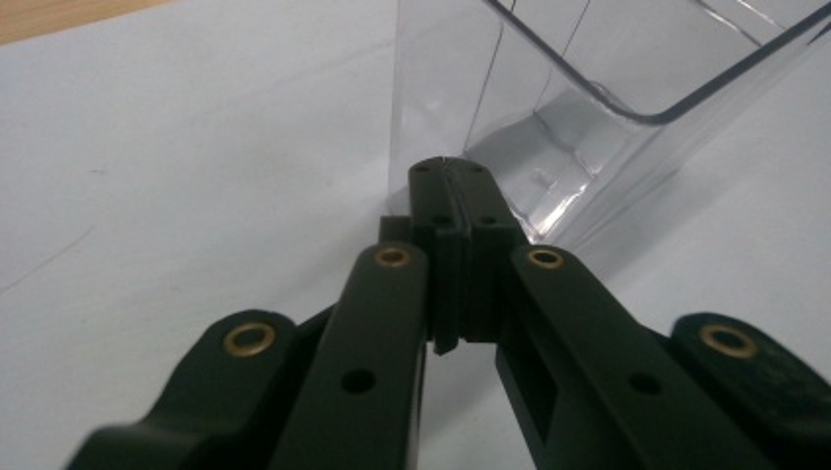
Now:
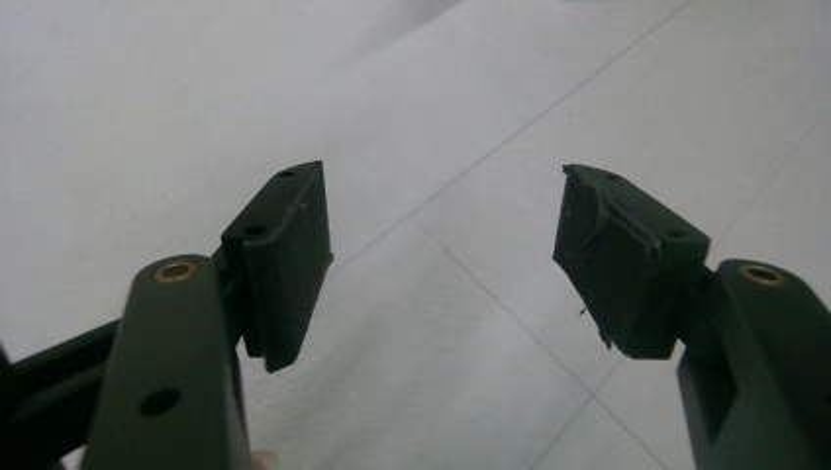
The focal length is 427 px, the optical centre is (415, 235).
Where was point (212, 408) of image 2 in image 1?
on the gripper
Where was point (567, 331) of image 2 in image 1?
out of view
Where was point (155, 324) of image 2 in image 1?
on the gripper
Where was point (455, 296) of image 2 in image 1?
out of view
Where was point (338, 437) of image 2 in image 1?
out of view
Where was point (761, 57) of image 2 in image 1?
out of view
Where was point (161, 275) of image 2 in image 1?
on the gripper
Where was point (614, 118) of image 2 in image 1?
out of view
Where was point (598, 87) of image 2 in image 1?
out of view
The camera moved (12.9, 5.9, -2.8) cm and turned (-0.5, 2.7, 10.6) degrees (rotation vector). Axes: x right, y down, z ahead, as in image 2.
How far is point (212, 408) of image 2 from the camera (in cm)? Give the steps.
Match in image 1: it moves with the camera, so can't triangulate
Depth by eye ≈ 5.3 cm
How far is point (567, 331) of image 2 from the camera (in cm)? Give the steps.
Match in image 1: out of view, so can't triangulate
Depth by eye ≈ 15.4 cm
